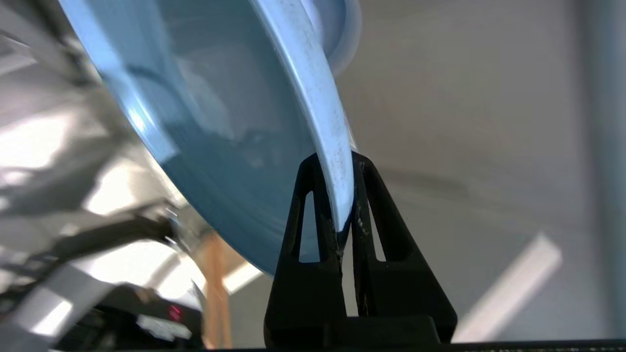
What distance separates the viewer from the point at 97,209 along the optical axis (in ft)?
2.485

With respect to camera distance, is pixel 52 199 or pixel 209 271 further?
pixel 52 199

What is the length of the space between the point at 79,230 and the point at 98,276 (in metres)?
0.239

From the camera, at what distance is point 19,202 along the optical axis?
0.695m

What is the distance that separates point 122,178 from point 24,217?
207 mm

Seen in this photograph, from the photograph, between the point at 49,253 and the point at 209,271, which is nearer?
the point at 209,271

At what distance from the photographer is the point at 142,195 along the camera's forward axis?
2.606ft

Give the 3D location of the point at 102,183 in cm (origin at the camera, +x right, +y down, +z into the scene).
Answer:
(-50.4, 1.1, 75.7)

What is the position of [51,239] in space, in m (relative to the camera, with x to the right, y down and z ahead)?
(-0.601, 0.140, 0.724)

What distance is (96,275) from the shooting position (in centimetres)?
57.4

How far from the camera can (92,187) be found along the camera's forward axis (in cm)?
74.9

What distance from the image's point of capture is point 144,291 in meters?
0.608

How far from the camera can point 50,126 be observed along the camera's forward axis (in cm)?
70.5

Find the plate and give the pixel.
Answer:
[234, 146]

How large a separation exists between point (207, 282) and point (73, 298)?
0.394 meters

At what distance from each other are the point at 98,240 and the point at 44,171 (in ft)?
0.630

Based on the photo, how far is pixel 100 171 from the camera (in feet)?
2.470
